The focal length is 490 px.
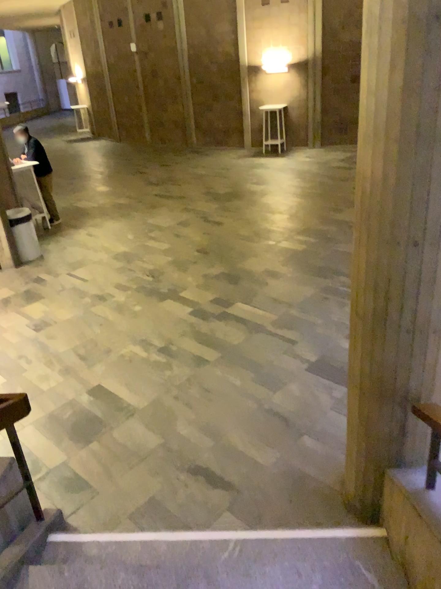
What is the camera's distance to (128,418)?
399cm

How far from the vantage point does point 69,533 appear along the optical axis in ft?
9.53

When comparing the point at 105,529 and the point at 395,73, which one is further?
the point at 105,529

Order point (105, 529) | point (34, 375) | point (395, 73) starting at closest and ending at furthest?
1. point (395, 73)
2. point (105, 529)
3. point (34, 375)

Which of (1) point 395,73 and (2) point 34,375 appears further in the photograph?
(2) point 34,375

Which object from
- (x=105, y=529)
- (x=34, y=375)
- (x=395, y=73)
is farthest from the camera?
(x=34, y=375)

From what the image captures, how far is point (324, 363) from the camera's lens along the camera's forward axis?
176 inches

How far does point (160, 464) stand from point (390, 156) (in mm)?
2617

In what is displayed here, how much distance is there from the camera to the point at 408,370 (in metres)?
2.33

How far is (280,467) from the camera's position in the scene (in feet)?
11.2

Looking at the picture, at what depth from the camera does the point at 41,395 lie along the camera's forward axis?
14.2 ft

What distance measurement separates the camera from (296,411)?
389 cm

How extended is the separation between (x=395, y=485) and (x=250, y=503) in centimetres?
100

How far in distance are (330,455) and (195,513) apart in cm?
104

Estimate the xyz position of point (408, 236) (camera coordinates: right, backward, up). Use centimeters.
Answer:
(80, -207, 22)

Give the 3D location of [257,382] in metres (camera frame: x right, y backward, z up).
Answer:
(0.33, -4.30, -0.83)

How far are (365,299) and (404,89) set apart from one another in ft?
3.08

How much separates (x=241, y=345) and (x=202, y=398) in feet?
2.97

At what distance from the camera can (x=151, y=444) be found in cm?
372

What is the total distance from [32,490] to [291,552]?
1.61 m

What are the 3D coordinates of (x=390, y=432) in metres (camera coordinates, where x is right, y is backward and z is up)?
(0.89, -2.56, -0.75)

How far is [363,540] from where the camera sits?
8.87ft
